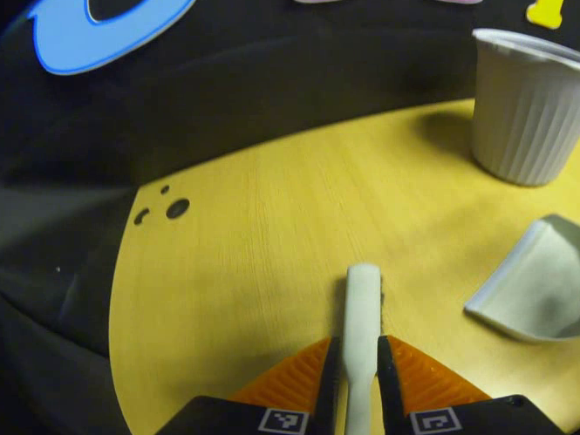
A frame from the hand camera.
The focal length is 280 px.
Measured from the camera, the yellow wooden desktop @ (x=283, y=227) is 15 in away.
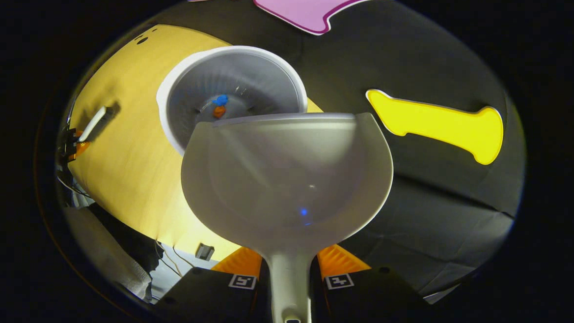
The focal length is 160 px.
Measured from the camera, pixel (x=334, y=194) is 6 in away.
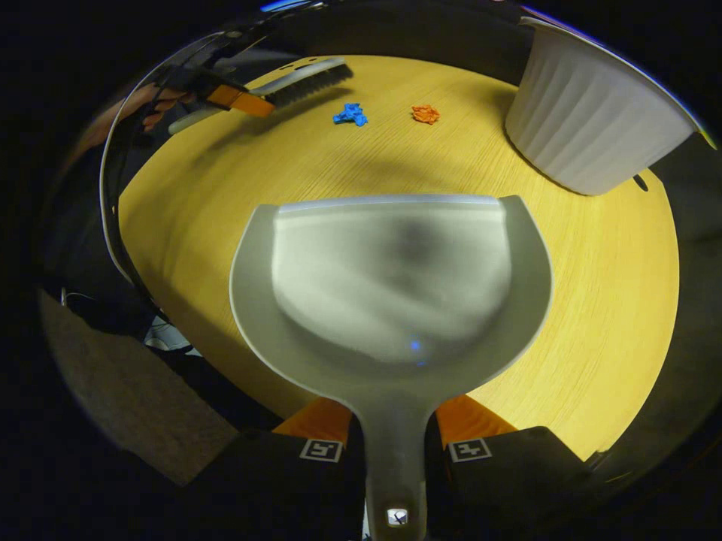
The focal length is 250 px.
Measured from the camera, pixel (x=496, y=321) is 5 in away.
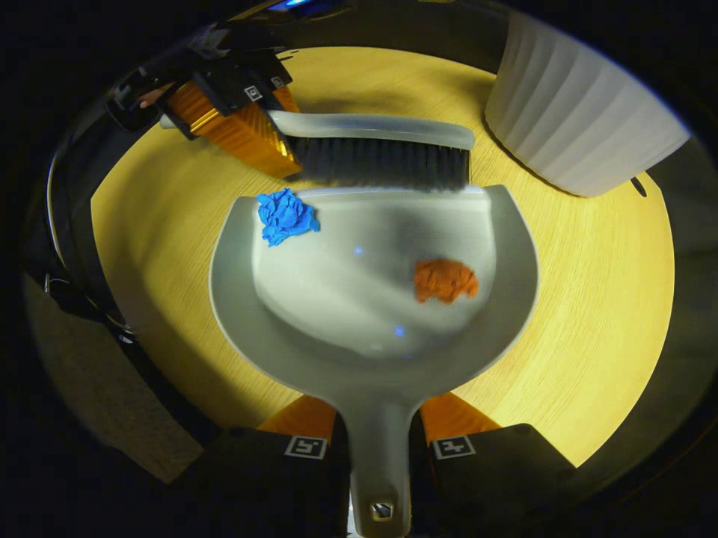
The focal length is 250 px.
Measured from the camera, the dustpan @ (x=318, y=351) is 6 in away.
